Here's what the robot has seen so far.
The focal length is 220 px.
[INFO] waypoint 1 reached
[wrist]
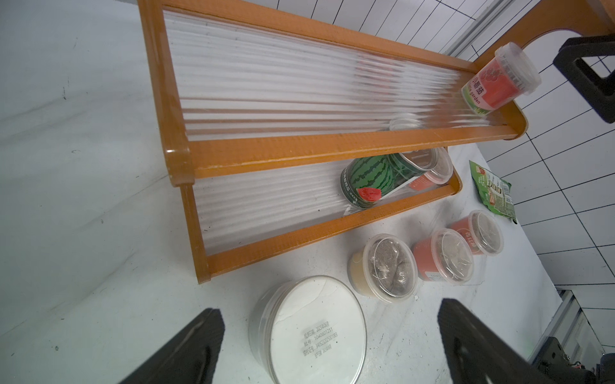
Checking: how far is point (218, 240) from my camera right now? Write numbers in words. two hundred forty-seven millimetres
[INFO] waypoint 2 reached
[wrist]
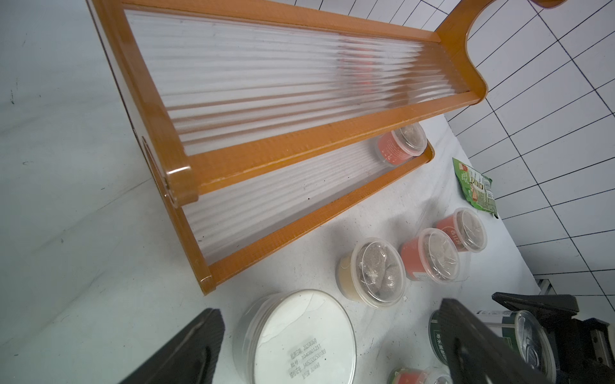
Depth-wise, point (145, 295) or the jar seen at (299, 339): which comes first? the jar seen at (299, 339)
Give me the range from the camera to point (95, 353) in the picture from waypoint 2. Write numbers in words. one hundred seventy-seven millimetres
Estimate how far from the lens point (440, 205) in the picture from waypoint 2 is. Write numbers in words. four hundred eighty-one millimetres
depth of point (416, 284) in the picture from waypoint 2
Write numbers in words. three hundred sixty-three millimetres
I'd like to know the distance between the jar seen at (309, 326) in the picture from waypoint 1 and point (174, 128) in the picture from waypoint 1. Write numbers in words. one hundred fifty-four millimetres
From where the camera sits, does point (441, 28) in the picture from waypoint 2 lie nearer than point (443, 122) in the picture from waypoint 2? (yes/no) yes
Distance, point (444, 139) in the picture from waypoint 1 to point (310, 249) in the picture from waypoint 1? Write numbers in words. two hundred five millimetres
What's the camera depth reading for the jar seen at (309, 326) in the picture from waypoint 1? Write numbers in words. one hundred sixty-seven millimetres
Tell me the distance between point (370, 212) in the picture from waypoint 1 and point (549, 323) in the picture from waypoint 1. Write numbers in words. five hundred four millimetres
